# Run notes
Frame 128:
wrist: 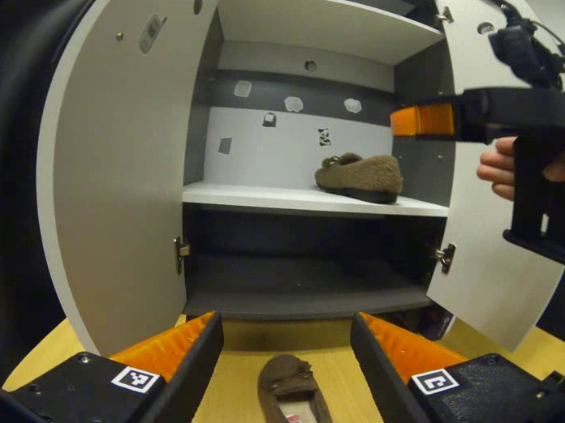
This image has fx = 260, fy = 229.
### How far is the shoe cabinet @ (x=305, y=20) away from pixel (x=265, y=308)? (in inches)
25.1 inches

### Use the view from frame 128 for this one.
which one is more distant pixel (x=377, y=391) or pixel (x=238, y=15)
I'd go with pixel (x=238, y=15).

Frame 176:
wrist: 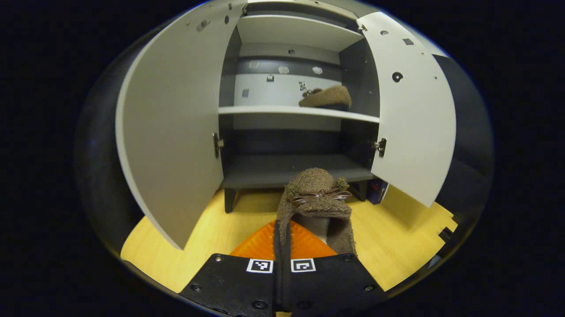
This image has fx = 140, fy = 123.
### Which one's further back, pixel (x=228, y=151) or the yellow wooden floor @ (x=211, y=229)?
It's pixel (x=228, y=151).

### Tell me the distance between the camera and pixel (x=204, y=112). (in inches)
8.0 inches from the camera.

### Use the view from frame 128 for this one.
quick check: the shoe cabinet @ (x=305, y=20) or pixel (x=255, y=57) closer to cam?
The closer one is the shoe cabinet @ (x=305, y=20).

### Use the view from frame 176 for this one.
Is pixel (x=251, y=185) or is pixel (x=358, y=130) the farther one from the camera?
Pixel (x=358, y=130) is the more distant one.

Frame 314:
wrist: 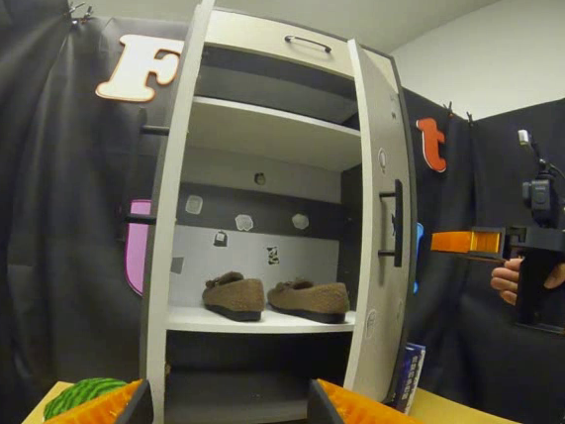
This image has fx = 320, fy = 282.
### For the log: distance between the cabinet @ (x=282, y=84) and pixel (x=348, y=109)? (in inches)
I'd say 7.9 inches.

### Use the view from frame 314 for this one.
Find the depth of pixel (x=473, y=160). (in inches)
That's 43.8 inches.

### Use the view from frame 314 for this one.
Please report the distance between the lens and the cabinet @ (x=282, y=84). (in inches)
Looks like 27.9 inches.

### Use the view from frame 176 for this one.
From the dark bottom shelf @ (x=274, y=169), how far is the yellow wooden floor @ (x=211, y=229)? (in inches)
I get 10.5 inches.

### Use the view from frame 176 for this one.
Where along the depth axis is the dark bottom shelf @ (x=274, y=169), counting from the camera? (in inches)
About 16.4 inches.

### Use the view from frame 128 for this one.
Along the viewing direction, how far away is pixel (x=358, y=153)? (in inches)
Estimated at 24.5 inches.

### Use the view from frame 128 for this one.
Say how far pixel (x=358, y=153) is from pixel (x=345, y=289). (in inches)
approx 15.0 inches

